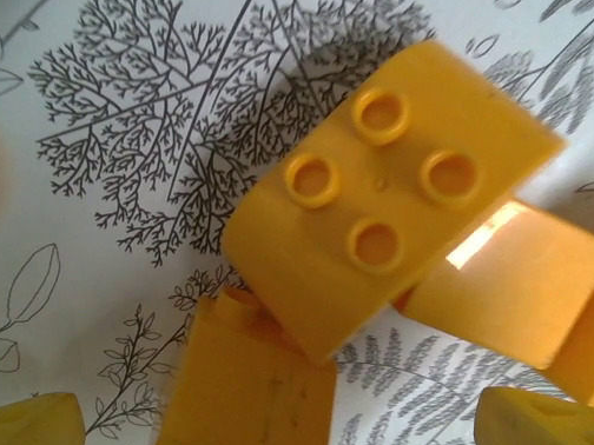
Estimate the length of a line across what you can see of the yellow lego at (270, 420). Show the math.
True size ~ 3.3 cm
Endpoints: (172, 388), (328, 439)
Size in the image = sqrt((328 - 172)**2 + (439 - 388)**2) = 164 px
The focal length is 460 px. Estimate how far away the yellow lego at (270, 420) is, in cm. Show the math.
Depth = focal length * true size / size in the image = 460 * 3.3 / 164 = 9.3 cm
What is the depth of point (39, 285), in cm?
10.1
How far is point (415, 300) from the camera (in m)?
0.094
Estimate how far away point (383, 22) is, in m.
0.096
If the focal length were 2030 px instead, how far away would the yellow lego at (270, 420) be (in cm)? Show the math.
Depth = focal length * true size / size in the image = 2030 * 3.3 / 164 = 40.8 cm
